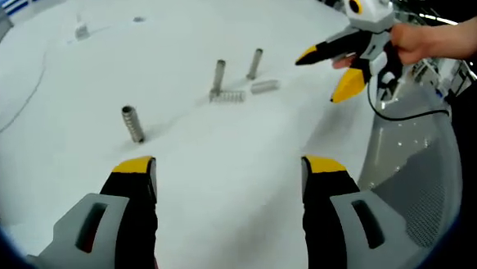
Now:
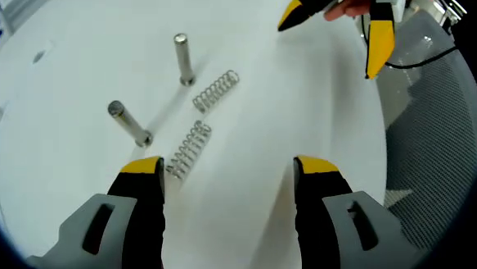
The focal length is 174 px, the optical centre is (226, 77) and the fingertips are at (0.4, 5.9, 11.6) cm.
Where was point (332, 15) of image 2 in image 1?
[338, 65]
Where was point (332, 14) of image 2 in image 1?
[338, 64]
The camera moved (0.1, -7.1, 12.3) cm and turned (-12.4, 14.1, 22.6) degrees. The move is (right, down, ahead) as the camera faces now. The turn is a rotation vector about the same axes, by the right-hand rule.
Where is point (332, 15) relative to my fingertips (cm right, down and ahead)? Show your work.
Match in image 1: (338, 65)
Lens distortion: too large to triangulate
Estimated depth ~ 18.9 cm
Right of the camera ~ 14.1 cm
Down from the camera ~ -8.3 cm
Offset = (right, down, depth) - fingertips = (14.1, -8.3, 18.9) - (0.4, 5.9, 11.6) = (13.7, -14.2, 7.3) cm
Between the fingers? no
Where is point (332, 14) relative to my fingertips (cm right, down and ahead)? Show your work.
Match in image 1: (338, 64)
Lens distortion: too large to triangulate
Estimated depth ~ 18.8 cm
Right of the camera ~ 14.1 cm
Down from the camera ~ -8.4 cm
Offset = (right, down, depth) - fingertips = (14.1, -8.4, 18.8) - (0.4, 5.9, 11.6) = (13.7, -14.3, 7.2) cm
Between the fingers? no
